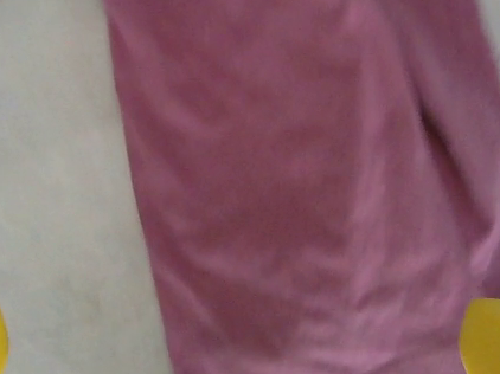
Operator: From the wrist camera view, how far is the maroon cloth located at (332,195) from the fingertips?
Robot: 13.7 centimeters
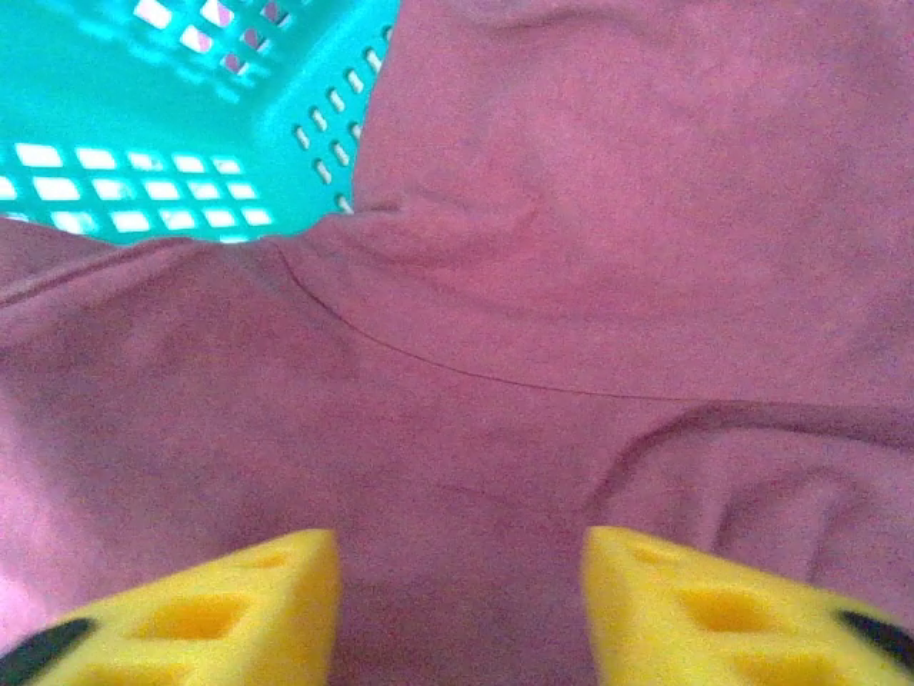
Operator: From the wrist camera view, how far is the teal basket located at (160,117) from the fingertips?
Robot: 15.7 centimeters
